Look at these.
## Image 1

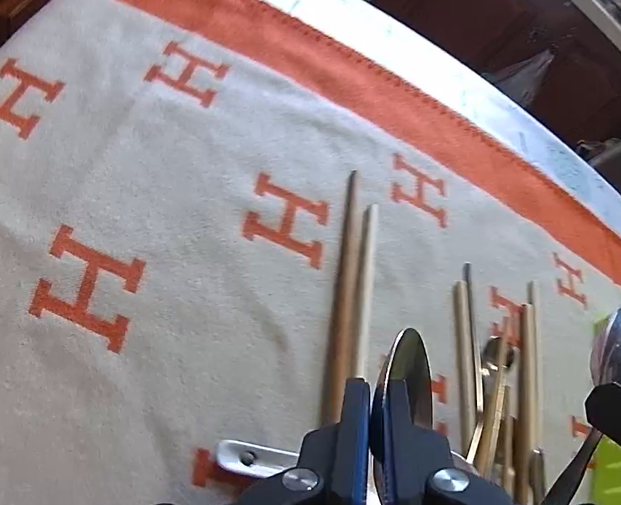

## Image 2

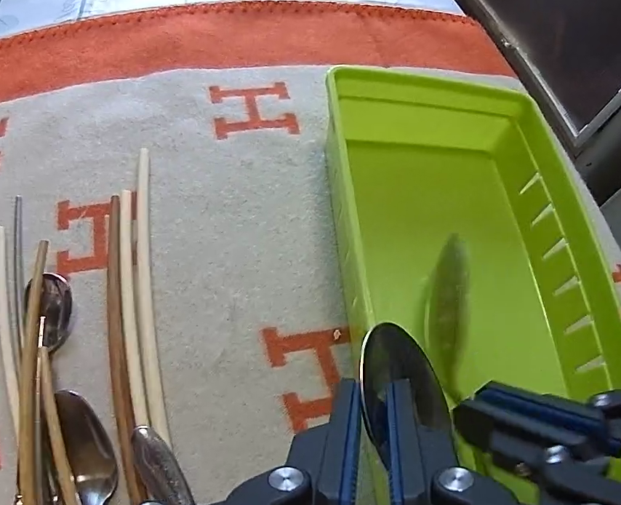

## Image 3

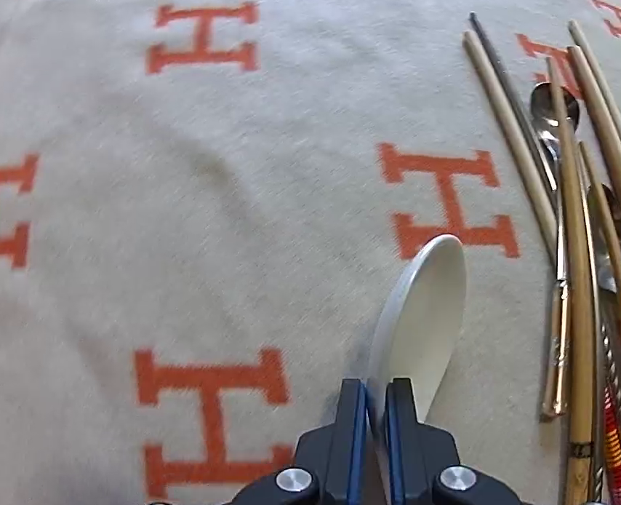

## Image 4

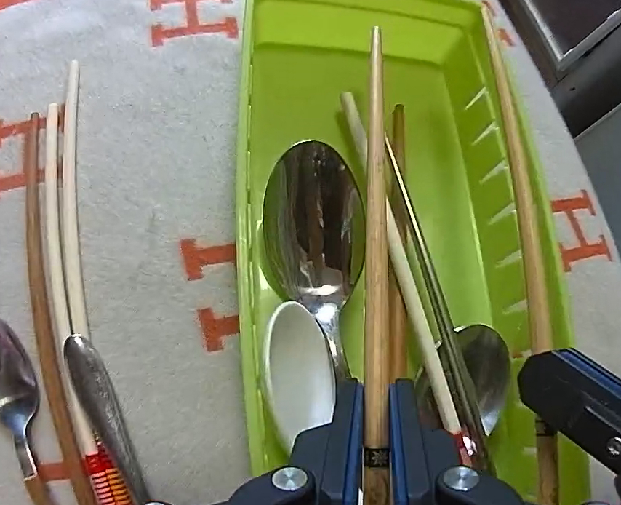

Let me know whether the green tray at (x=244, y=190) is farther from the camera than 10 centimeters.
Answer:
Yes.
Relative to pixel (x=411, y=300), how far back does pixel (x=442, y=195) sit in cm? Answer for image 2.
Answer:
3.2 centimeters behind.
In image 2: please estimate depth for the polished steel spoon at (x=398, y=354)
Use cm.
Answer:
The depth is 12.3 centimeters.
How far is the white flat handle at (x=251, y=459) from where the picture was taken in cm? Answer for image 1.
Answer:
About 16.1 centimeters from the camera.
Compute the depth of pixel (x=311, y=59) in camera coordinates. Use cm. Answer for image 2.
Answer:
That's 27.0 centimeters.
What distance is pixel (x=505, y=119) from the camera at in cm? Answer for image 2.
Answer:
About 22.8 centimeters from the camera.
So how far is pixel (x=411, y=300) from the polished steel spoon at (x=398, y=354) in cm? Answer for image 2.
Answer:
Just about 7.8 centimeters.
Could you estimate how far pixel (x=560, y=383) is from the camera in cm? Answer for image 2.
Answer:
Its depth is about 18.5 centimeters.
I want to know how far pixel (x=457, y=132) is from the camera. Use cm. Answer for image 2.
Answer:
Roughly 23.4 centimeters.
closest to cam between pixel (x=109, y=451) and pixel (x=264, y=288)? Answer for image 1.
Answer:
Pixel (x=109, y=451) sits closer.
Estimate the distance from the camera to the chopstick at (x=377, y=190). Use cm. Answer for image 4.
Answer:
I'd say 14.8 centimeters.
